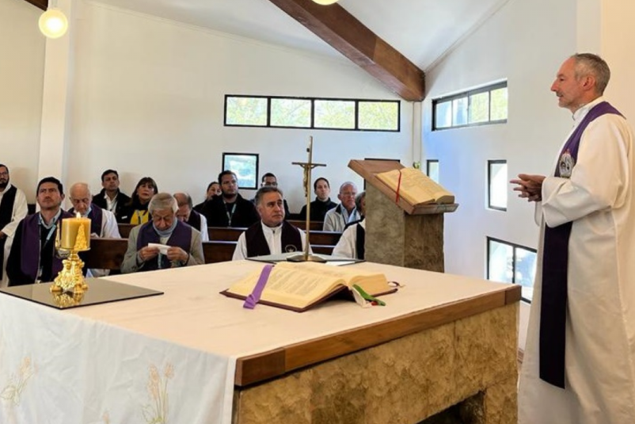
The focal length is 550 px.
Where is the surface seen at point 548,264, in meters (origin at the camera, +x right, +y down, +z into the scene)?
(1.05, 0.24, 2.48)

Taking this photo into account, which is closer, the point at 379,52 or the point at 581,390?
the point at 581,390

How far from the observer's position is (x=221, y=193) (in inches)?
276

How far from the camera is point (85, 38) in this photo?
7.55 m

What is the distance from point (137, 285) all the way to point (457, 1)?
4.27 metres

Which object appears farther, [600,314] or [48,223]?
[48,223]

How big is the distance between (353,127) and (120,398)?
6.99 metres

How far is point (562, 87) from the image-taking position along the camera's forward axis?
96.4 inches

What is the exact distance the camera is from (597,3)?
278cm

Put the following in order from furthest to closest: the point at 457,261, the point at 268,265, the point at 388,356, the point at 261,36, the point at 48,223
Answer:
the point at 261,36
the point at 457,261
the point at 48,223
the point at 268,265
the point at 388,356

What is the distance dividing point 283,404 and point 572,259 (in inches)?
69.6

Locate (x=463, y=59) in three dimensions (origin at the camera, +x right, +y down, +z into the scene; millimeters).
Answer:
(1570, -1634, 5864)

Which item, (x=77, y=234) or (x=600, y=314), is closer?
(x=77, y=234)

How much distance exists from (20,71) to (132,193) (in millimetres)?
2199

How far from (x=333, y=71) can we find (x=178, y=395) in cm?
719

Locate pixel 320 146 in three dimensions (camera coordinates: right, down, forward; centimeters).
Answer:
(4, -95, 792)

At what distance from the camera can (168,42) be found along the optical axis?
775 cm

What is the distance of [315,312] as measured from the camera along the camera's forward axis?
1425mm

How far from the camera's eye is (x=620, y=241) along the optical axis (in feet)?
7.45

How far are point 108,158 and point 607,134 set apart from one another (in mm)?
6810

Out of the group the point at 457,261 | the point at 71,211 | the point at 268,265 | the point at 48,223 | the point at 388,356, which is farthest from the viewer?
the point at 457,261

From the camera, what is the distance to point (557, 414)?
2502mm

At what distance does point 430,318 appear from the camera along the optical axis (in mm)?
1496
